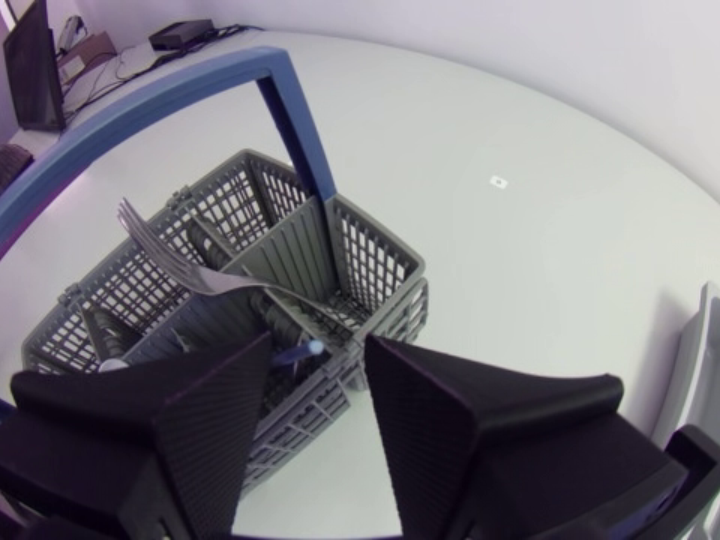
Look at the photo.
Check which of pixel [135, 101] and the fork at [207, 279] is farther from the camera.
The fork at [207, 279].
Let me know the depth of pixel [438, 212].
12.8 inches.
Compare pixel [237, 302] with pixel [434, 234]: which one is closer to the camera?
Pixel [237, 302].
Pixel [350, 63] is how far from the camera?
20.4 inches.
